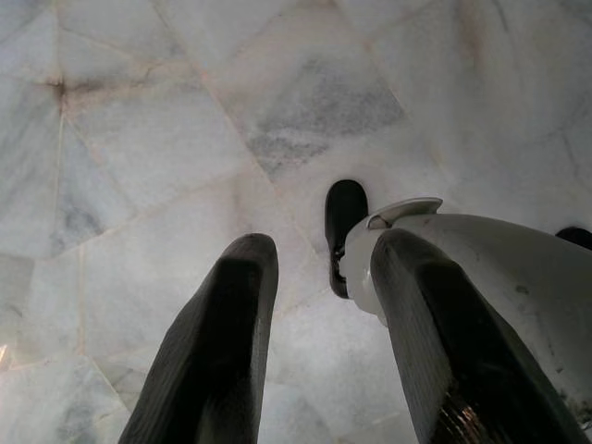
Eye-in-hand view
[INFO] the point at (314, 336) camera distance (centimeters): 67.6
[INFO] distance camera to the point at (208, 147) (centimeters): 66.0
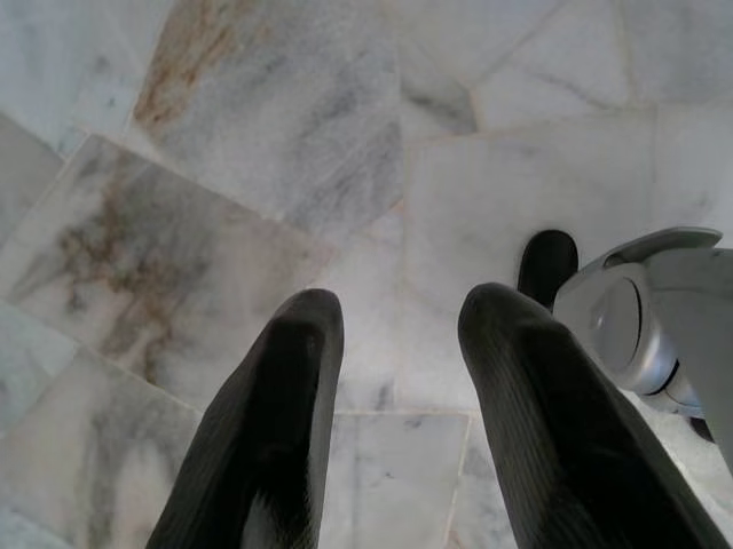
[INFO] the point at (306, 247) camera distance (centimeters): 69.0
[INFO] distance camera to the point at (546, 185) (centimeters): 62.7
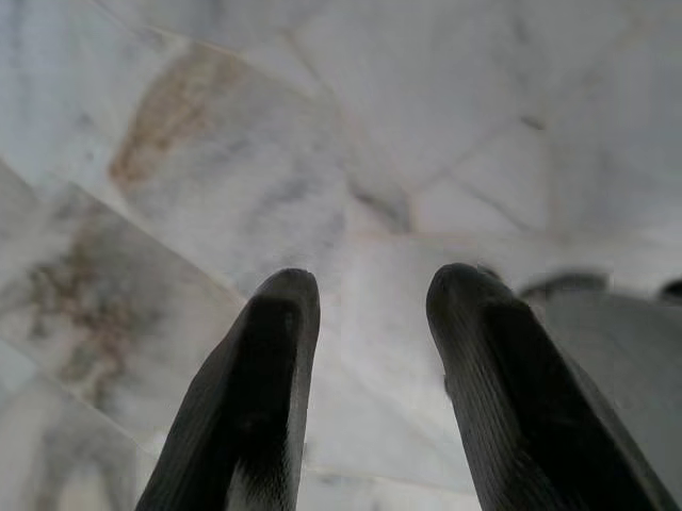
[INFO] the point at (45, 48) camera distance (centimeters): 81.3
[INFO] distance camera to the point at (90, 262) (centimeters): 79.4
